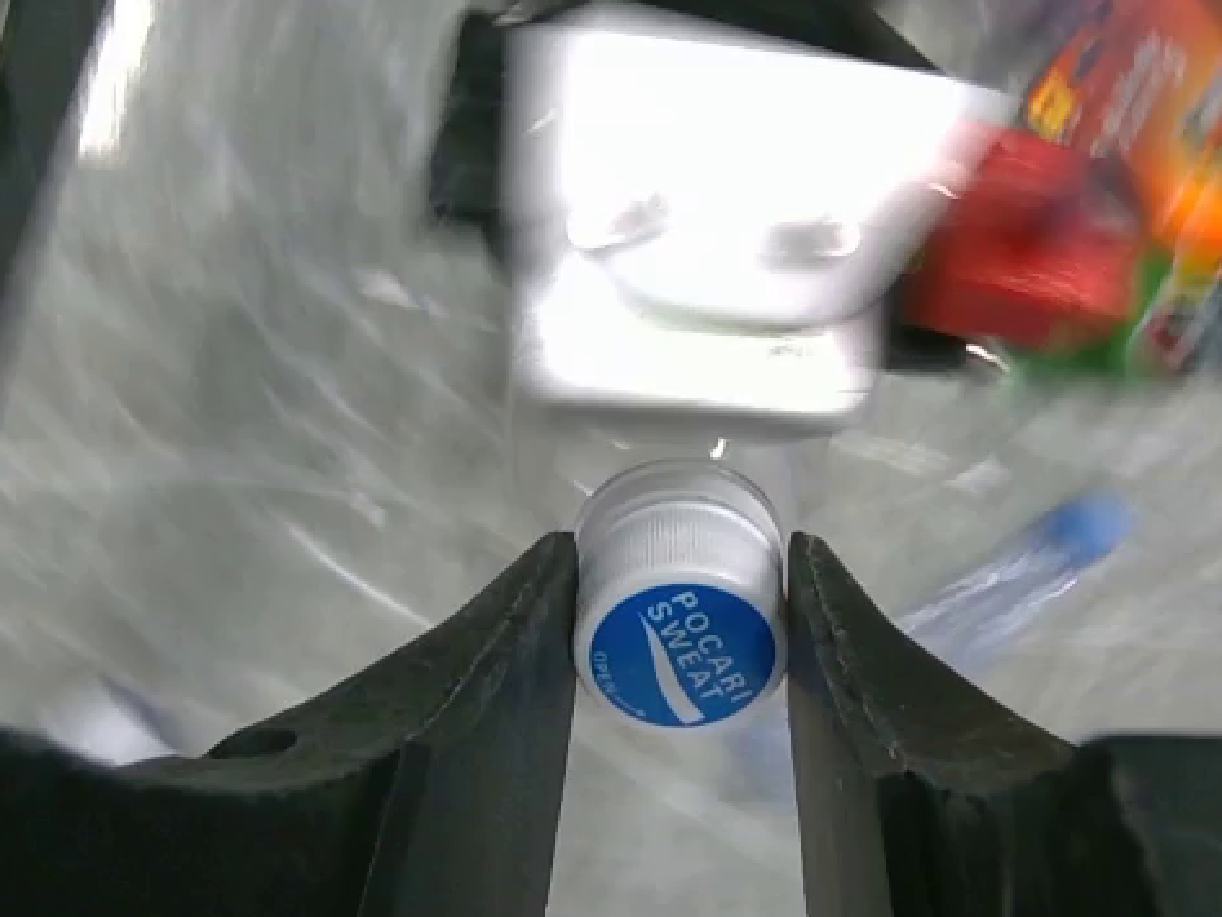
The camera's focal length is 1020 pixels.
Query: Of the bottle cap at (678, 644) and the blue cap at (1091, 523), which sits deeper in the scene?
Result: The blue cap.
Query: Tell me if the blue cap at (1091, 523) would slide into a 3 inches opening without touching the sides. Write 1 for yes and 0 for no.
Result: 1
